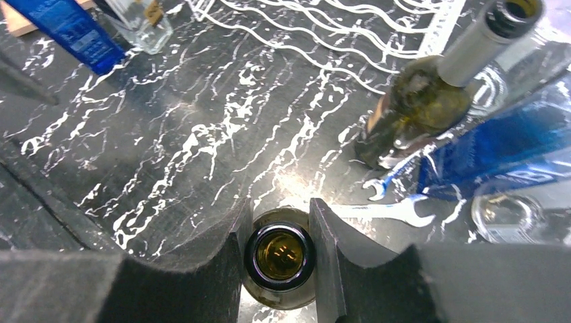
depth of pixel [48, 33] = 38.2 cm.
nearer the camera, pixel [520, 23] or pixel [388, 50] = Pixel [520, 23].
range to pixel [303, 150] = 45.1 cm.
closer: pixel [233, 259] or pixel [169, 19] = Pixel [233, 259].
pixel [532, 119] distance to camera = 23.7 cm.
